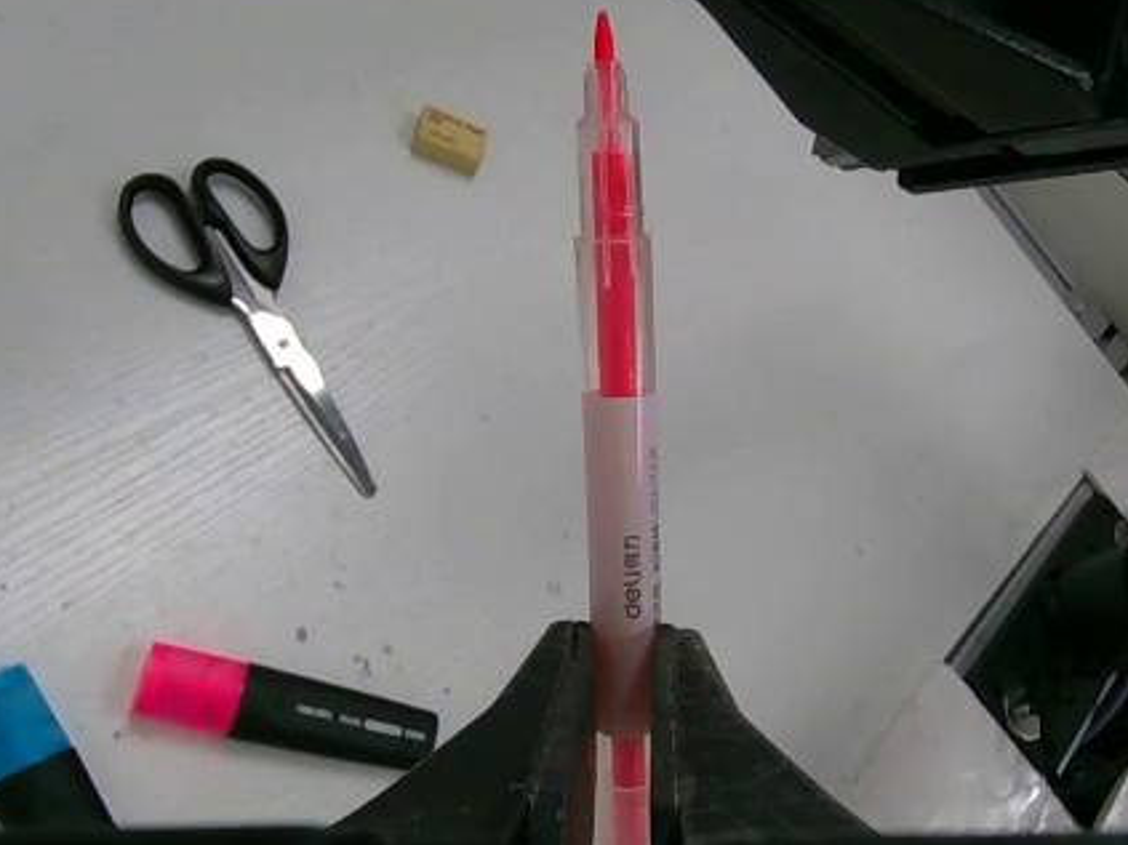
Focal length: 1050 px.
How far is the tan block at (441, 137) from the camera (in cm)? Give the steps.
Real size ≈ 3.4 cm
Edges: (415, 127), (484, 155)
Size in the image = √((484 − 415)² + (155 − 127)²) = 74 px
Depth = focal length × real size ÷ size in the image = 1050 × 3.4 ÷ 74 = 48.2 cm
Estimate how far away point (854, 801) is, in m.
0.489
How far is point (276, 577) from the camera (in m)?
0.395
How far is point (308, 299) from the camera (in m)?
0.443
